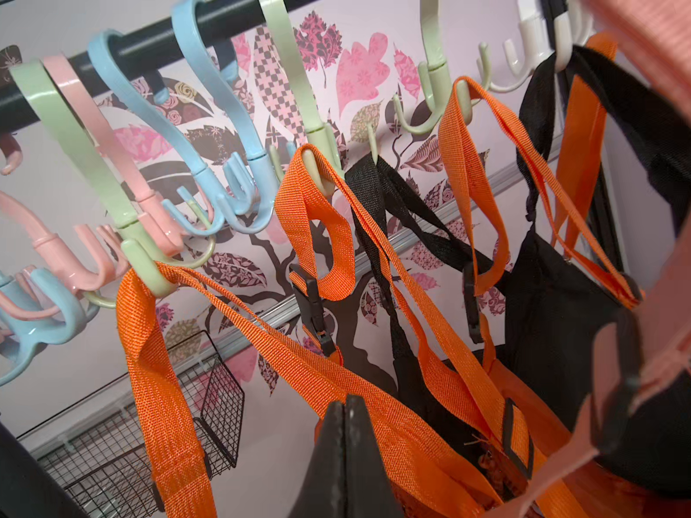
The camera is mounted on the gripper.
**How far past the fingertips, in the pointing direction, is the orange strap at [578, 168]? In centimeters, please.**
21.7

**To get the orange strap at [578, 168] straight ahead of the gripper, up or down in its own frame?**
up

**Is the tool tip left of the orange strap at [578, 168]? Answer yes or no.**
Yes

